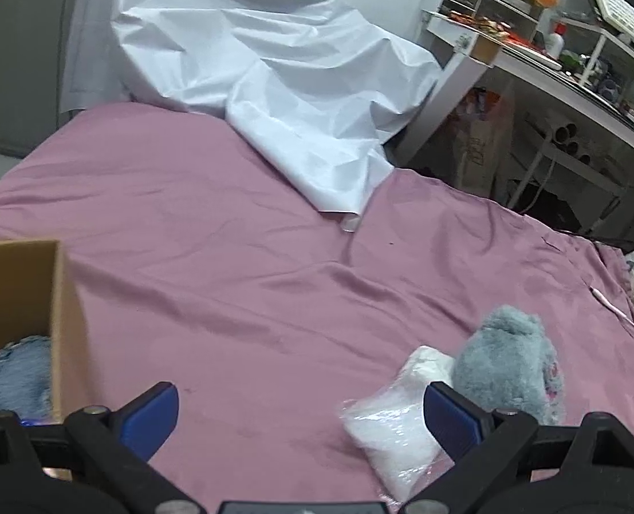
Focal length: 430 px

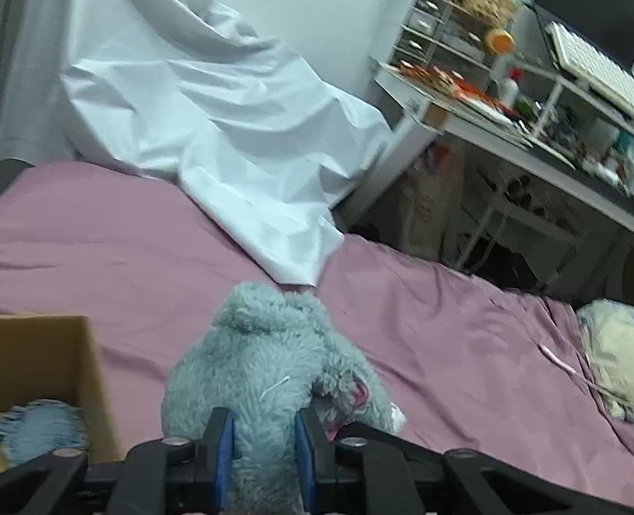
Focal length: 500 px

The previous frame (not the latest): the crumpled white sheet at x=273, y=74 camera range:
0.619 metres
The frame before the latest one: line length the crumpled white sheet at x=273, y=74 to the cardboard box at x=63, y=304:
0.538 metres
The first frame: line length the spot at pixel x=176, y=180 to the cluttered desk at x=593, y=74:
0.846 metres
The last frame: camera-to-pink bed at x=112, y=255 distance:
0.488 metres
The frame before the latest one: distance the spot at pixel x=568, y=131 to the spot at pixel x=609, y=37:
0.268 metres
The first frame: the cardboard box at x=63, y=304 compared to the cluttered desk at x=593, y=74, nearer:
the cardboard box
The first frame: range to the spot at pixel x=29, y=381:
0.198 metres
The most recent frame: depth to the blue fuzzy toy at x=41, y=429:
0.273 metres
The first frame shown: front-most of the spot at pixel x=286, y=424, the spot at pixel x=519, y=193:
the spot at pixel x=286, y=424
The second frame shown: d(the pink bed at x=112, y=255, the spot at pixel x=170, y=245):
0.076 metres
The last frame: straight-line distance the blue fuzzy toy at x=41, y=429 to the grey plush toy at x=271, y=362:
0.221 metres
